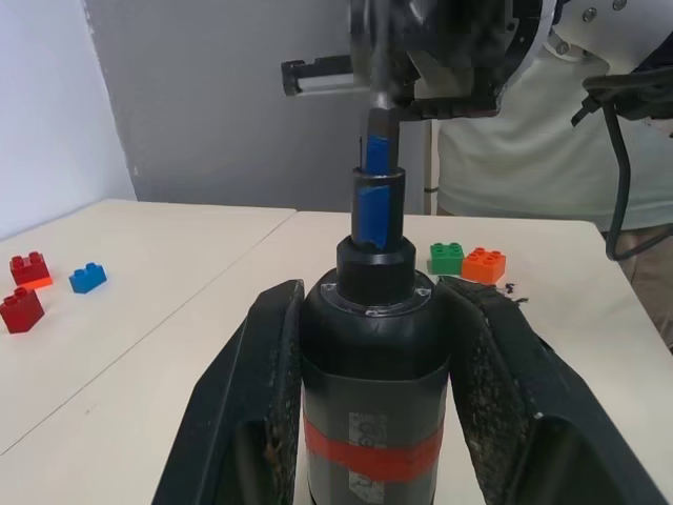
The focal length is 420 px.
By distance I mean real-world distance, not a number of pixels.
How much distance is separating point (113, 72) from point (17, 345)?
23.11 inches

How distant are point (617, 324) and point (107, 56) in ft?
2.830

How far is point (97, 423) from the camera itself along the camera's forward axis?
0.265m

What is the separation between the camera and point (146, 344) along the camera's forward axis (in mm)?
339

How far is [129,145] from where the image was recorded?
2.632 feet

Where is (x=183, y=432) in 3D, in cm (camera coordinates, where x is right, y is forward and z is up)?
(-2.2, 6.0, -2.6)

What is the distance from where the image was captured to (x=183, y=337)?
1.134 feet

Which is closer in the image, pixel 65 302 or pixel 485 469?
pixel 485 469

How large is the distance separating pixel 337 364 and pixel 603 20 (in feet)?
0.730

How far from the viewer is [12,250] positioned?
565 mm

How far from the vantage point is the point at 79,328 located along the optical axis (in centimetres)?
36.8

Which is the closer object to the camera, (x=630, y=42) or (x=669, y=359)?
(x=630, y=42)

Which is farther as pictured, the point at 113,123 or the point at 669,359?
the point at 113,123

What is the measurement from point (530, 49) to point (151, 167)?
80.1 cm

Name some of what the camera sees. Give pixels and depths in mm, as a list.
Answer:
- electric screwdriver [370, 378]: 81 mm

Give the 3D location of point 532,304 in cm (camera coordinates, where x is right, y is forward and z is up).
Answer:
(16.6, 34.9, -4.2)

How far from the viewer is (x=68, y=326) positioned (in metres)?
0.373

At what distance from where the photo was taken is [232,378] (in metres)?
0.065
